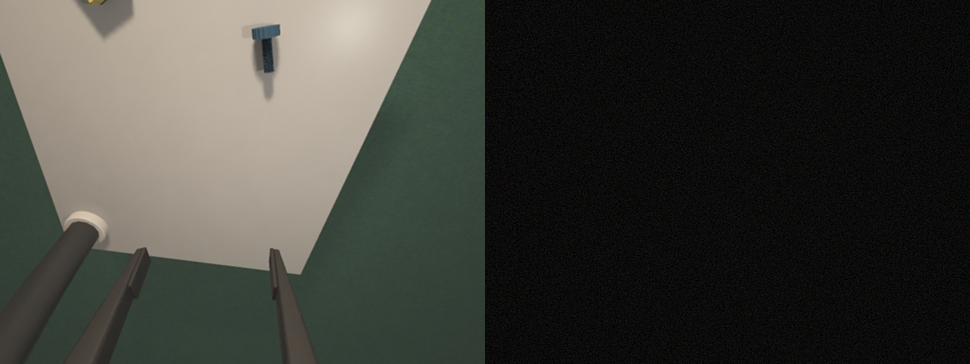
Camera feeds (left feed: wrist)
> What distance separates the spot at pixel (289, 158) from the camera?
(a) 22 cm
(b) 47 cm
(b) 47 cm
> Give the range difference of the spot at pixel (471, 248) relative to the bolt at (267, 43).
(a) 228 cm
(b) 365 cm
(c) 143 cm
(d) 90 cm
(c) 143 cm
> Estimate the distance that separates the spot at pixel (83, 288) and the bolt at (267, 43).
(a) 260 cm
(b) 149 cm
(a) 260 cm
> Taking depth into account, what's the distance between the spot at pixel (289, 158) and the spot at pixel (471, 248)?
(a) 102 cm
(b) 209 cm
(b) 209 cm
